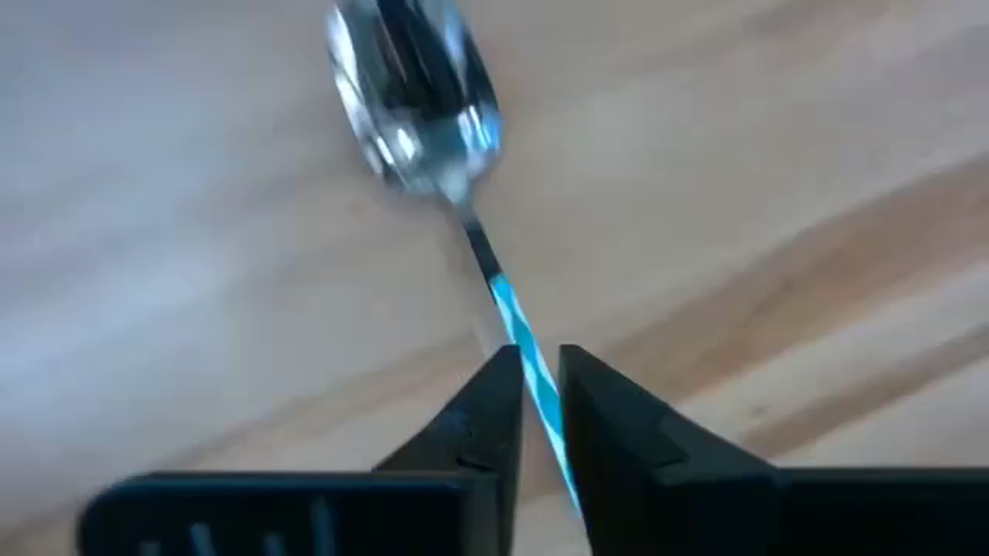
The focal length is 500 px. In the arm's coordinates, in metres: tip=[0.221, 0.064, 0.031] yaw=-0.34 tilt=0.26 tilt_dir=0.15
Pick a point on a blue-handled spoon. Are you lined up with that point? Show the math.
Blue-handled spoon: pixel (413, 94)
Spot straight below the gripper: (501, 316)
Gap right in the picture ~ -0.024 m
Gap up in the picture ~ 0.061 m
Picture right, in the arm's axes = (cos(yaw), sin(yaw)) = (cos(-0.34), sin(-0.34)) = (0.943, -0.333)
Picture up, in the arm's axes = (-sin(yaw), cos(yaw)) = (0.333, 0.943)
Move = gap right * picture right + gap up * picture up = -0.024 * (0.943, -0.333) + 0.061 * (0.333, 0.943) = (-0.002, 0.066) m
Target = tip + move = (0.221, 0.064) + (-0.002, 0.066) = (0.219, 0.130) m
Distance to move = sqrt((-0.002)**2 + 0.066**2) = 0.066 m
Lined up (within 0.02 m)? 0.066 >= 0.02, so no
